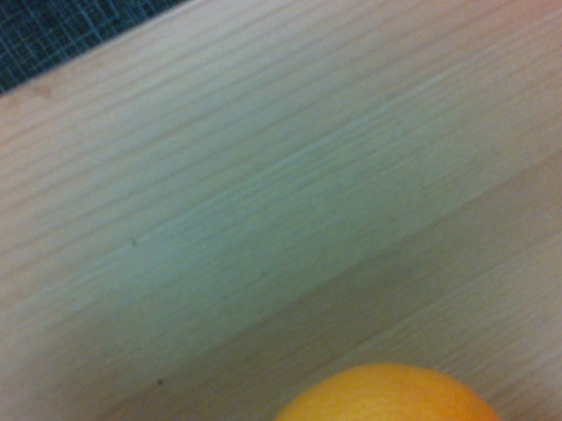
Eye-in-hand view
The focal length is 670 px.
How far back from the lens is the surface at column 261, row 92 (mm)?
~129 millimetres
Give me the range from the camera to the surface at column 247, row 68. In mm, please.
~129 millimetres
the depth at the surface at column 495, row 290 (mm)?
~135 millimetres
